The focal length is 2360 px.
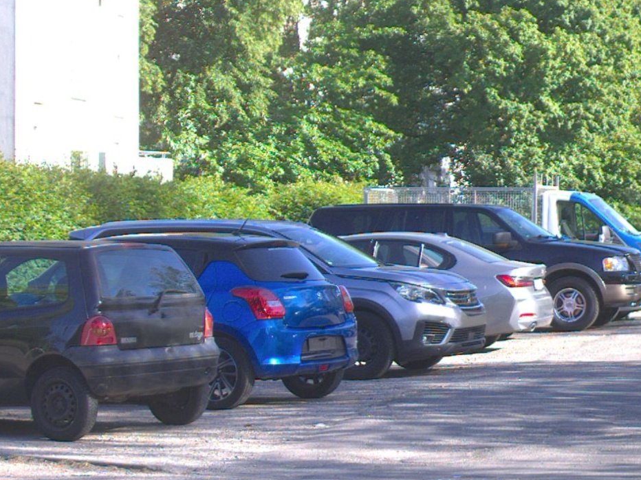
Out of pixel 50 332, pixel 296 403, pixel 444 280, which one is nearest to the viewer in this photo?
pixel 50 332

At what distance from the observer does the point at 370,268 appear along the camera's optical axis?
23.7 meters

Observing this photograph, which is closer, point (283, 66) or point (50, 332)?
point (50, 332)

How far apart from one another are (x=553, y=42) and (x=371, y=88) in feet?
21.1

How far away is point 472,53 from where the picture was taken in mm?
75322

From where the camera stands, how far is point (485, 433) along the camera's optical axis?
55.5 feet

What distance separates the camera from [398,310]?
76.8ft

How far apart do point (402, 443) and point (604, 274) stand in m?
17.4

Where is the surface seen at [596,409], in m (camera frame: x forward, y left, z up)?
(18.55, -2.18, -1.33)

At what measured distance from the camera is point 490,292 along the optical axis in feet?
79.3

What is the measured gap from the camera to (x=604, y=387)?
67.9 feet

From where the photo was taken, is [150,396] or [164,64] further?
[164,64]

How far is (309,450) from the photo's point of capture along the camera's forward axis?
16.2 m

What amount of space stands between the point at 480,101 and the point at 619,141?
17.6 ft

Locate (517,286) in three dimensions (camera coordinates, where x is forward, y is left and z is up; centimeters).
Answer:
(2757, -231, -54)

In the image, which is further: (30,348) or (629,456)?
(30,348)

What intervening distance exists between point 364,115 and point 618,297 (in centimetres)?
4251

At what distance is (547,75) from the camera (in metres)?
75.8

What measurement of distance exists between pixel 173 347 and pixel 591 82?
2350 inches

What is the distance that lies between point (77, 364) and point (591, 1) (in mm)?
60196

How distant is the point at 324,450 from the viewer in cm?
1616

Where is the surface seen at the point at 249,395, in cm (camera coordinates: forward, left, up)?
(1959, 59, -128)

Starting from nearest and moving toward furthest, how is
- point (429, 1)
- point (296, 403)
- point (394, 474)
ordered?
point (394, 474)
point (296, 403)
point (429, 1)
